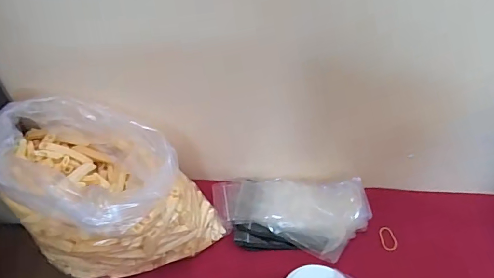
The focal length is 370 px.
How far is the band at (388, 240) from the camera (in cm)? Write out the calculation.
Edge pixels: (382, 226), (393, 251)
True span ≈ 5.1 cm
Span in pixels = √((393 - 382)² + (251 - 226)²) = 27 px
Distance = focal length · true span / span in pixels = 370 · 5.1 / 27 = 69.9 cm
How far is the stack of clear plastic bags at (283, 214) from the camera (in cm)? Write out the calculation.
Edge pixels: (219, 216), (372, 215)
True span ≈ 28.3 cm
Span in pixels = √((372 - 219)² + (216 - 215)²) = 153 px
Distance = focal length · true span / span in pixels = 370 · 28.3 / 153 = 68.4 cm
